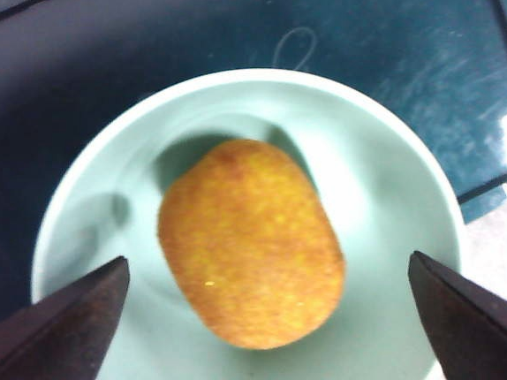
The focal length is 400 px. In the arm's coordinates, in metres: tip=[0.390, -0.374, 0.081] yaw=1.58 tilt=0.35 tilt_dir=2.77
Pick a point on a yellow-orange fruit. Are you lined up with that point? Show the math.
Yellow-orange fruit: at (251, 242)
Going straight down, the gripper lands at: (273, 263)
Error right in the image ≈ -0.007 m
Error up in the image ≈ 0.007 m
Image right, in the arm's axes = (cos(yaw), sin(yaw)) = (cos(1.58), sin(1.58)) = (-0.009, 1.000)
Image up, in the arm's axes = (-sin(yaw), cos(yaw)) = (-1.000, -0.009)
Move = error right × image right + error up × image up = -0.007 × (-0.009, 1.000) + 0.007 × (-1.000, -0.009) = (-0.007, -0.007) m
New position = tip + move = (0.390, -0.374) + (-0.007, -0.007) = (0.383, -0.381) m
Distance to move = √((-0.007)² + (-0.007)²) = 0.010 m
Lined up (within 0.02 m)? 0.010 < 0.02, so yes
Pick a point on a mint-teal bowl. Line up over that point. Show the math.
Mint-teal bowl: at (397, 178)
Going straight down, the gripper lands at: (273, 263)
Error right in the image ≈ 0.042 m
Error up in the image ≈ 0.026 m
Image right, in the arm's axes = (cos(yaw), sin(yaw)) = (cos(1.58), sin(1.58)) = (-0.009, 1.000)
Image up, in the arm's axes = (-sin(yaw), cos(yaw)) = (-1.000, -0.009)
Move = error right × image right + error up × image up = 0.042 × (-0.009, 1.000) + 0.026 × (-1.000, -0.009) = (-0.026, 0.042) m
New position = tip + move = (0.390, -0.374) + (-0.026, 0.042) = (0.364, -0.332) m
Distance to move = √((-0.026)² + 0.042²) = 0.049 m
Lined up to begin with (within 0.02 m)? 0.049 ≥ 0.02, so no
